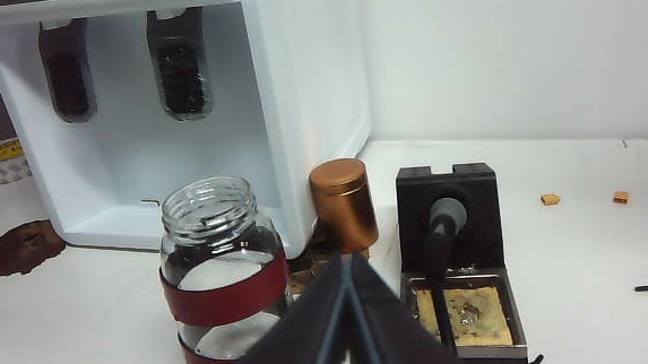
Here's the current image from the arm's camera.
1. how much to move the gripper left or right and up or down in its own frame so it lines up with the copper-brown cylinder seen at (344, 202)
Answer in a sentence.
In the tool frame, pointing the fingers straight at the copper-brown cylinder seen at (344, 202) calls for a shift of 1.0 centimeters to the right and 18.1 centimeters down.
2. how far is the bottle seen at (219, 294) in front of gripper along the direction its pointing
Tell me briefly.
Looks like 10.7 centimeters.
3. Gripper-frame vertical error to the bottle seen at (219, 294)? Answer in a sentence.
The TCP, moving up or down in the gripper frame to center on the bottle seen at (219, 294), needs to go 11.6 centimeters down.
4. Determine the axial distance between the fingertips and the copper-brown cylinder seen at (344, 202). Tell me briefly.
25.6 centimeters ahead.
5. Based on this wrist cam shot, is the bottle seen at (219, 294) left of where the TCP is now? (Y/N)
Y
